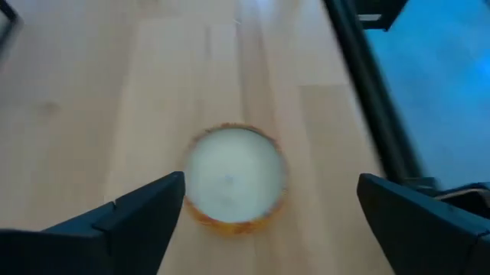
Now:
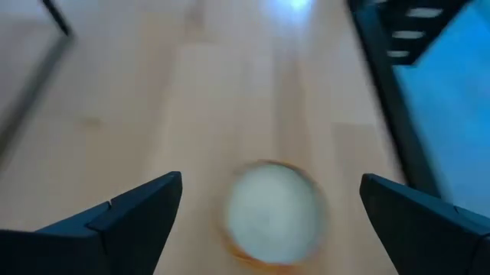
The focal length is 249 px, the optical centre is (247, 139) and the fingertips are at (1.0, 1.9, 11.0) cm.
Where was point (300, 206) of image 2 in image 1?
[262, 166]
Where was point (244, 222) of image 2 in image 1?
[205, 188]
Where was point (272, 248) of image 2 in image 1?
[234, 209]
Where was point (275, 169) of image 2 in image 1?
[235, 132]
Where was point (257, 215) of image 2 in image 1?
[217, 179]
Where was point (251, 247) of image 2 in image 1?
[212, 210]
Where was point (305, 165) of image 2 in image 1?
[269, 125]
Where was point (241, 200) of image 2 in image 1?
[200, 167]
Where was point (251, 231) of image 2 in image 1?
[213, 196]
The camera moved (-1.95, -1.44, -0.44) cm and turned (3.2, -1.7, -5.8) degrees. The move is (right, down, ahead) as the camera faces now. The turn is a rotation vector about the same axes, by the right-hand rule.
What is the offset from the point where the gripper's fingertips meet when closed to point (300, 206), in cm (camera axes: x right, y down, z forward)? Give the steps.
Same point in image 1: (262, 166)
Lens distortion: small
Corrected for the turn = (262, 166) rotated by (-3.2, 1.7, 5.8) degrees = (266, 182)
Shift in x = 266 - 300 = -34 px
Pixels from centre = 266 - 247 = 19 px
Depth = (focal length · move right - pixels from centre · move ahead) / shift = (249 · (-1.95) - 19 · (-0.44)) / (-34) = (-485.55 - (-8.36)) / (-34) = -477.19 / (-34) = 14.0 cm
Right of the camera = (x - centre x) · depth / focal length = (300 - 247) · 14.0 / 249 = 3.0 cm
Down from the camera = (y - centre y) · depth / focal length = (206 - 139) · 14.0 / 249 = 3.8 cm
Offset = (right, down, depth) - fingertips = (3.0, 3.8, 14.0) - (1.0, 1.9, 11.0) = (2.0, 1.9, 3.0) cm
Between the fingers? no
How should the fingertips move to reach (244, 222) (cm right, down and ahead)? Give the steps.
Same point in image 1: (205, 188)
Lens distortion: small
Corrected for the turn = (205, 188) rotated by (-3.2, 1.7, 5.8) degrees = (207, 198)
Shift in x = 207 - 244 = -37 px
Pixels from centre = 207 - 247 = -40 px
Depth = (focal length · move right - pixels from centre · move ahead) / shift = (249 · (-1.95) - (-40) · (-0.44)) / (-37) = (-485.55 - 17.6) / (-37) = -503.15 / (-37) = 13.6 cm
Right of the camera = (x - centre x) · depth / focal length = (244 - 247) · 13.6 / 249 = -0.2 cm
Down from the camera = (y - centre y) · depth / focal length = (222 - 139) · 13.6 / 249 = 4.5 cm
Offset = (right, down, depth) - fingertips = (-0.2, 4.5, 13.6) - (1.0, 1.9, 11.0) = (-1.2, 2.6, 2.6) cm
Between the fingers? no
